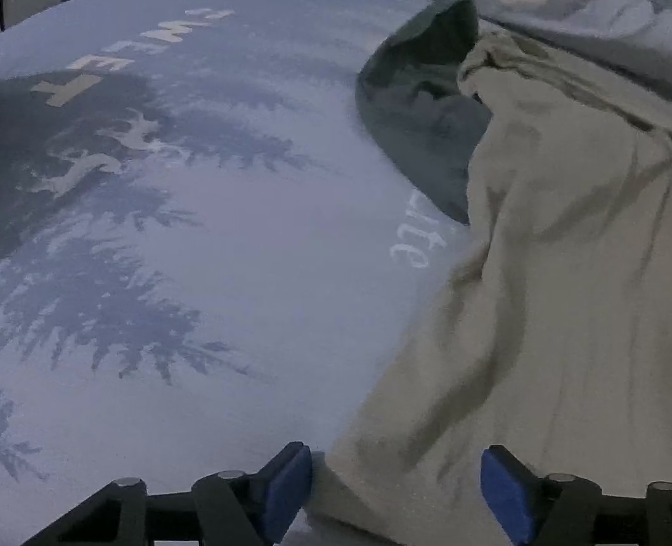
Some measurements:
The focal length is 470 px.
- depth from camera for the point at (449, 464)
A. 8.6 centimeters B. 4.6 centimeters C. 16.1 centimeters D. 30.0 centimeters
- C. 16.1 centimeters
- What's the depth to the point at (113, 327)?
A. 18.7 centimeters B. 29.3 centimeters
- A. 18.7 centimeters
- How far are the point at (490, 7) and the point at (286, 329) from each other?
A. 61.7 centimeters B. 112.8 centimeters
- A. 61.7 centimeters
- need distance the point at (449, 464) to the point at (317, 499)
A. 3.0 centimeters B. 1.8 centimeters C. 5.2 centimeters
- C. 5.2 centimeters
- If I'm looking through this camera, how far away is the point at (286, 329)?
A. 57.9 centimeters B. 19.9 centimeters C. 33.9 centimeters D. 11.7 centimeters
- B. 19.9 centimeters
